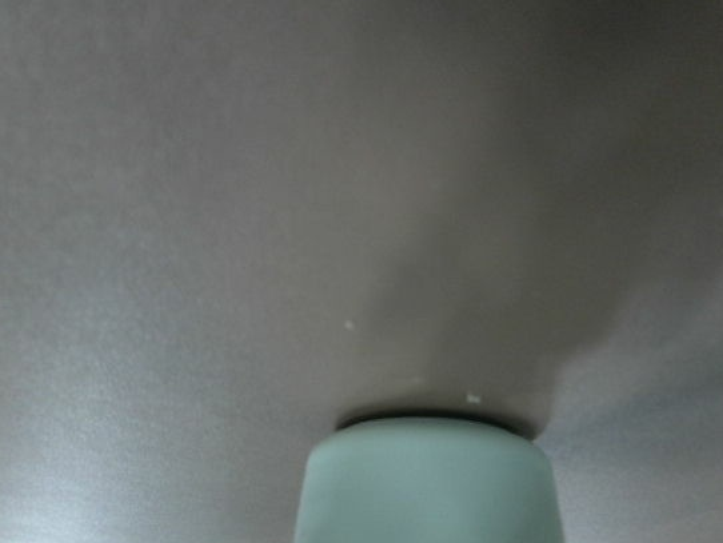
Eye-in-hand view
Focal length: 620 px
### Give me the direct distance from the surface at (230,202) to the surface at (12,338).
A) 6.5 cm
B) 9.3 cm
A) 6.5 cm

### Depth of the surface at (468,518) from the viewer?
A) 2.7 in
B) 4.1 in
B) 4.1 in

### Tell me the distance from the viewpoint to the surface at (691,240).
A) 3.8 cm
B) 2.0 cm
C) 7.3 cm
C) 7.3 cm

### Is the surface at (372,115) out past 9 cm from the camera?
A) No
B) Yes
A) No

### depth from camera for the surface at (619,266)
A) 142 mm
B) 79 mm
B) 79 mm

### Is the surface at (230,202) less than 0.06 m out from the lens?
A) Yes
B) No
B) No

